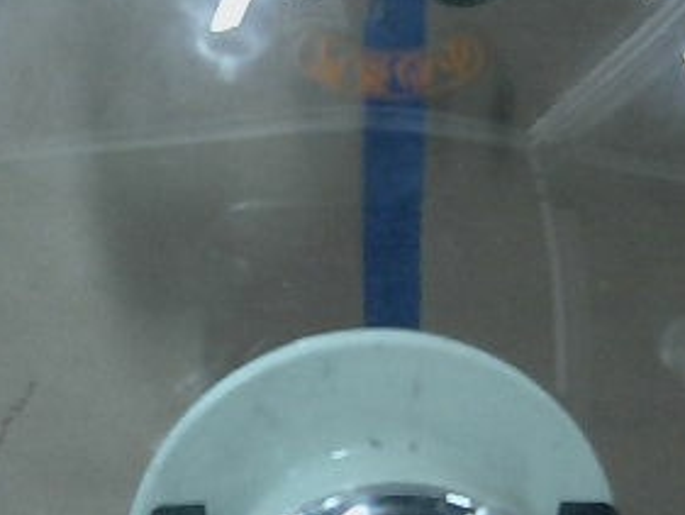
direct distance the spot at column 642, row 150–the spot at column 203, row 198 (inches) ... 2.9
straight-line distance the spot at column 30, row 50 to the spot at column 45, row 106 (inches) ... 0.4
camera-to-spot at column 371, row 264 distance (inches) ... 7.7
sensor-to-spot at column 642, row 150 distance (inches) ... 7.6
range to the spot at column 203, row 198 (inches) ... 7.6
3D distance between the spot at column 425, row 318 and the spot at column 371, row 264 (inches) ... 0.5
